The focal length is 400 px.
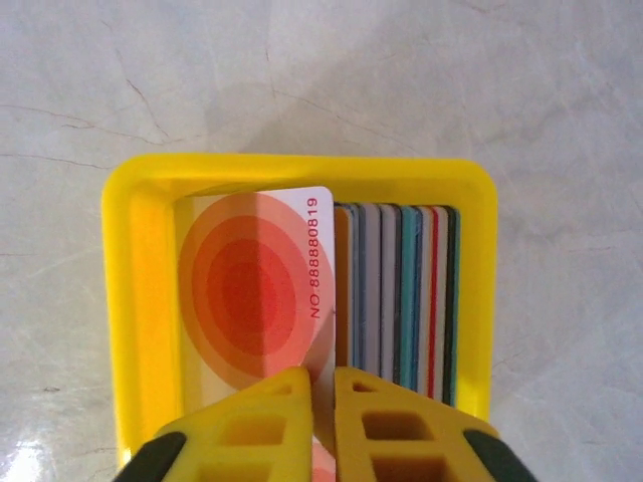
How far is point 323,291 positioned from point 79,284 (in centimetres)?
8.0

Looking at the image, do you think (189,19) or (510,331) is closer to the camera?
(189,19)

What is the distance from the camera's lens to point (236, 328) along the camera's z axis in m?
0.10

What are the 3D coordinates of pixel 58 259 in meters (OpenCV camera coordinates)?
(-0.077, 0.005, 0.117)

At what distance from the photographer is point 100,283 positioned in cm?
12.1

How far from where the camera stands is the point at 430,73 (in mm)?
138

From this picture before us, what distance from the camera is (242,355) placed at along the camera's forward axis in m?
0.10

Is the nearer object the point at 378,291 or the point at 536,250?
the point at 378,291

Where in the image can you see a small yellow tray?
(130,290)

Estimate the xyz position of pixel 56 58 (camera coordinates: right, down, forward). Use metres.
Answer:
(-0.075, -0.053, 0.113)

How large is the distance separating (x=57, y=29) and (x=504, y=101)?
0.15 meters

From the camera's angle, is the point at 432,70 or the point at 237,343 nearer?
the point at 237,343

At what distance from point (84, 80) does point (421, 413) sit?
125 millimetres

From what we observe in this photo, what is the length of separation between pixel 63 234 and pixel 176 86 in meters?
0.06

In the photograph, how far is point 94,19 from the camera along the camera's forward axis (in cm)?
11.4

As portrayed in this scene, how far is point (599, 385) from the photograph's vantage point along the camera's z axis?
0.557 feet

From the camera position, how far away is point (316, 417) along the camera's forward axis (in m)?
0.09

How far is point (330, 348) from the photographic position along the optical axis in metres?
0.09
